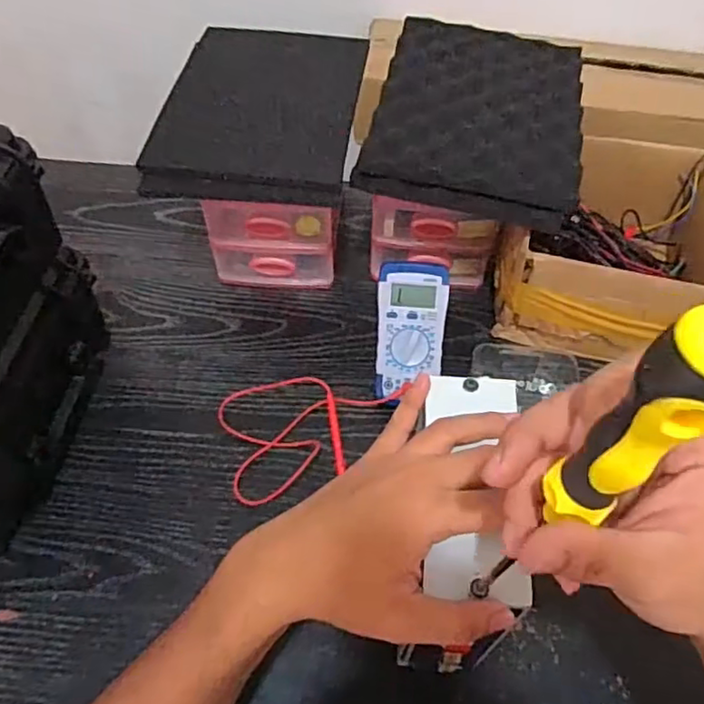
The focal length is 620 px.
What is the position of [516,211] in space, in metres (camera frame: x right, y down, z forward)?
(0.148, -0.126, 0.555)

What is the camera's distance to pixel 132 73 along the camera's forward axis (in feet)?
4.521

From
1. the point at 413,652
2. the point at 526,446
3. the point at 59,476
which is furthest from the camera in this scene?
the point at 59,476

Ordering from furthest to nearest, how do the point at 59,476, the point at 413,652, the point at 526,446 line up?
the point at 59,476, the point at 413,652, the point at 526,446

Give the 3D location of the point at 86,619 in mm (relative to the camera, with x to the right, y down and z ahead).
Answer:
(-218, 220, 524)

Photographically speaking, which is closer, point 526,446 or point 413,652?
point 526,446

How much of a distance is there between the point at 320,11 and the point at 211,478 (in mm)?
1201

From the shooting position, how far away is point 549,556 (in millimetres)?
212

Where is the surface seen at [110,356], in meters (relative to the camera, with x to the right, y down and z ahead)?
(-0.250, 0.005, 0.662)

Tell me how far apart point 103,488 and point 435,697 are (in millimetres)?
333

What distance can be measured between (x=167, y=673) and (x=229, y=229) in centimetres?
44.3

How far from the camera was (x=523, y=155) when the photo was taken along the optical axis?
1.860 ft

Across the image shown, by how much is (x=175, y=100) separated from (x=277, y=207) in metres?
0.139

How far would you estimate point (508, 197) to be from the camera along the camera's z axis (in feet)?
1.821

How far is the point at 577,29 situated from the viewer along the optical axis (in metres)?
1.424

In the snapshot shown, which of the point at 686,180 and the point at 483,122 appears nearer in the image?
the point at 483,122

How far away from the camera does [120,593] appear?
0.535 meters

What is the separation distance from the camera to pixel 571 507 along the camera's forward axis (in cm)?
21.7

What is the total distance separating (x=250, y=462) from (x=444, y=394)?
0.846 ft

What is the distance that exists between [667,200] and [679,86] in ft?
1.233

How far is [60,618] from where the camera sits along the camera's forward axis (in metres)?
0.522

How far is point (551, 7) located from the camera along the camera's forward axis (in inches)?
55.67

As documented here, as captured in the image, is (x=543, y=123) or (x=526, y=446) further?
(x=543, y=123)
